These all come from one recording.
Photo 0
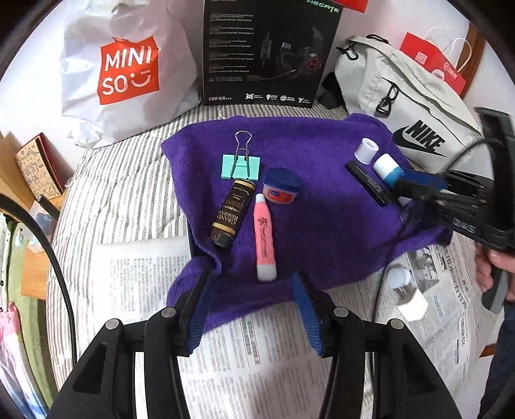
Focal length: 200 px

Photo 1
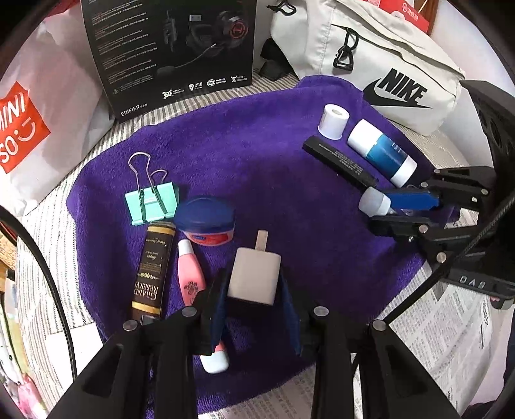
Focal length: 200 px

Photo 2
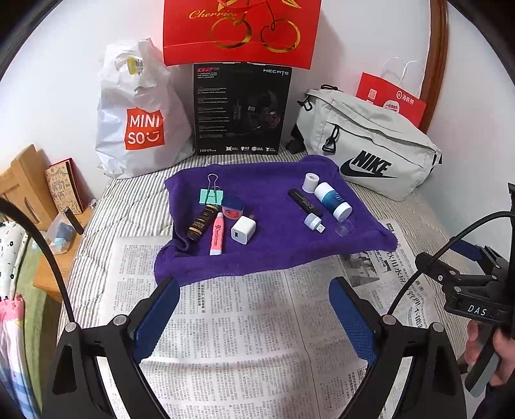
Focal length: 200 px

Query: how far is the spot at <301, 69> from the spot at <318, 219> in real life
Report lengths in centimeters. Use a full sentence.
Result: The distance from the spot at <318, 219> to the spot at <301, 69> is 40.6 centimetres.
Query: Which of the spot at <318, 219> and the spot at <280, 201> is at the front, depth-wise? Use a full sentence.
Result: Of the spot at <318, 219> and the spot at <280, 201>, the camera is closer to the spot at <318, 219>.
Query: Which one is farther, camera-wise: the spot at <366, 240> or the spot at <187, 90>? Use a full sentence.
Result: Out of the spot at <366, 240> and the spot at <187, 90>, the one further from the camera is the spot at <187, 90>.
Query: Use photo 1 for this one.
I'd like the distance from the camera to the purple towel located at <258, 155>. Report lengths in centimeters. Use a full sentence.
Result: Along the camera's viewing axis, the purple towel located at <258, 155> is 17.5 centimetres out.
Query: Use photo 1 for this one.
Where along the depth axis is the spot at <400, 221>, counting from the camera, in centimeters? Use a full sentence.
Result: The spot at <400, 221> lies at roughly 11.6 centimetres from the camera.
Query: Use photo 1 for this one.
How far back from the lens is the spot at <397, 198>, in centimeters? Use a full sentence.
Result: The depth of the spot at <397, 198> is 13.7 centimetres.
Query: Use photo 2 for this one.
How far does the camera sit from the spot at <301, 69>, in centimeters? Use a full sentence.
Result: The camera's distance to the spot at <301, 69> comes out to 39.3 centimetres.
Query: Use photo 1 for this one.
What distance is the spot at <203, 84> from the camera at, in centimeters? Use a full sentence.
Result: The camera is separated from the spot at <203, 84> by 22.3 centimetres.
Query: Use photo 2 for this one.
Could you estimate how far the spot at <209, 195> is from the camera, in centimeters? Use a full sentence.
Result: Measured from the camera, the spot at <209, 195> is 34.0 centimetres away.
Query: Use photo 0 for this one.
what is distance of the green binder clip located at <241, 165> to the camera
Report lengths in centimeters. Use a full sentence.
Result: From where the picture was taken, the green binder clip located at <241, 165> is about 21.2 centimetres away.
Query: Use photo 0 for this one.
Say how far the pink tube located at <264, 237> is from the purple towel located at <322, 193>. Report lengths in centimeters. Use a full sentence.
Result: The vector from the pink tube located at <264, 237> to the purple towel located at <322, 193> has a length of 9.6 centimetres.
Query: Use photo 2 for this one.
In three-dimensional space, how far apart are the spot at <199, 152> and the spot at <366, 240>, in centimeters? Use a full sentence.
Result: The spot at <366, 240> lies at a distance from the spot at <199, 152> of about 41.6 centimetres.
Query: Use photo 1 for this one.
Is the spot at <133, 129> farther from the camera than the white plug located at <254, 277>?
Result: yes
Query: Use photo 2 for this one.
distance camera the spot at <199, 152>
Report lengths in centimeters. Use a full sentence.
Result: The distance from the camera to the spot at <199, 152> is 45.7 centimetres.
